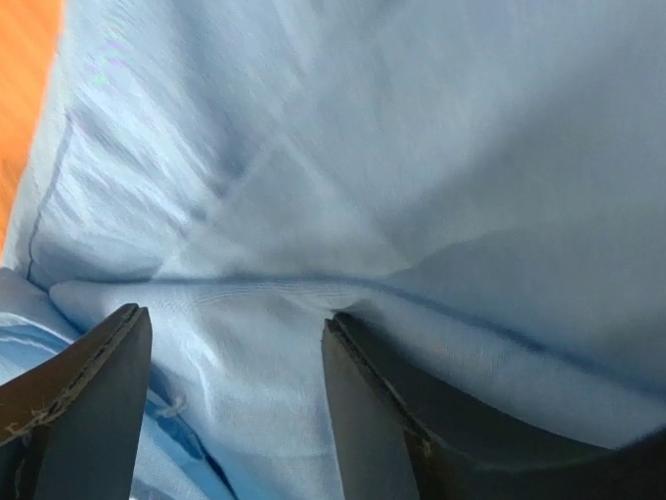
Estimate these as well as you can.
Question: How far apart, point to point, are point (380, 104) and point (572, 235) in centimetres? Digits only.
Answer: 3.8

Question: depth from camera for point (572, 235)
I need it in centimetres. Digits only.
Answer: 10.4

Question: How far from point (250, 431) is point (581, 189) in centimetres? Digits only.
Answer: 10.2

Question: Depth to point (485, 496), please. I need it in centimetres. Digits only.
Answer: 5.5

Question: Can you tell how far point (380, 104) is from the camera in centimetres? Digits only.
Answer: 11.3

